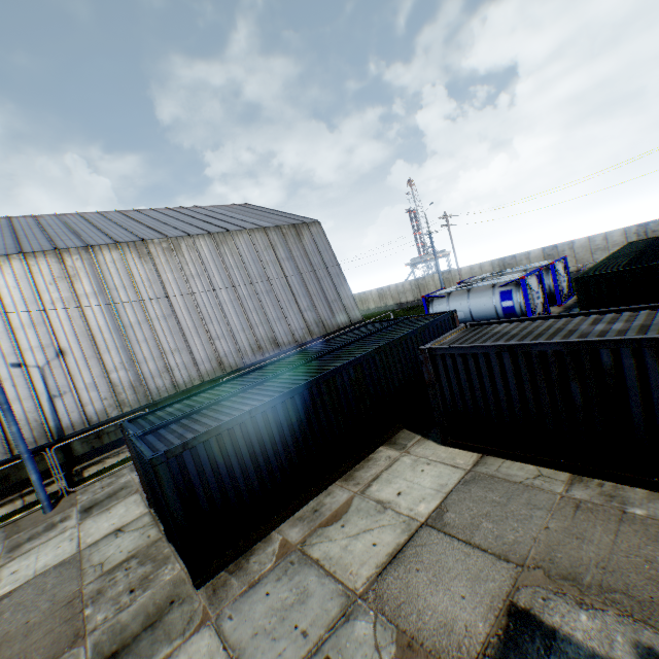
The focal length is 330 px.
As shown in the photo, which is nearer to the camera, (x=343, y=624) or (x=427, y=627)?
(x=427, y=627)

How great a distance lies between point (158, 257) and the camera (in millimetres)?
20719

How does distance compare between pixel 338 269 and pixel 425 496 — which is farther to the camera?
pixel 338 269

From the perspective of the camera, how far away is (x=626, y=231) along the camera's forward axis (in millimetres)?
27328

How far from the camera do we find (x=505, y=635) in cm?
459

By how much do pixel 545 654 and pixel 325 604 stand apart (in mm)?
3296

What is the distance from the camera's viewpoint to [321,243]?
2881 centimetres

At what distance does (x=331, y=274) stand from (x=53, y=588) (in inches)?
946

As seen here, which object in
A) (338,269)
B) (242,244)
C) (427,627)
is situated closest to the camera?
(427,627)

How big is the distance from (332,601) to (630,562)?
4.80 m

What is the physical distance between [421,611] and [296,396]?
16.7ft

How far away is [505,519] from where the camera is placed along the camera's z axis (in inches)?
256

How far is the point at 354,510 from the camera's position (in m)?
7.99

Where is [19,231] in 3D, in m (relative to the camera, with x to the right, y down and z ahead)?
(-19.99, -6.33, 21.22)

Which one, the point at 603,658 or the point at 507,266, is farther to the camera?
the point at 507,266

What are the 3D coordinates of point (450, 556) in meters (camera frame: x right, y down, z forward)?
(2.21, 4.16, 6.03)

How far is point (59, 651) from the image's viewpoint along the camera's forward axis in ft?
21.0

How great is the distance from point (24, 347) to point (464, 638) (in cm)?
2046

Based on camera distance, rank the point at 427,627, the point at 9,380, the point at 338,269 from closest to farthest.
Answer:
the point at 427,627, the point at 9,380, the point at 338,269

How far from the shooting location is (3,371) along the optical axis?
15.3 metres

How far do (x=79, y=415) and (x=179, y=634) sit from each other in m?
14.2

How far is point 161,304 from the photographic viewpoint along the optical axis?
1998 centimetres

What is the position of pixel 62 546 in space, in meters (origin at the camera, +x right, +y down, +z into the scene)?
(-8.19, 6.64, 10.09)
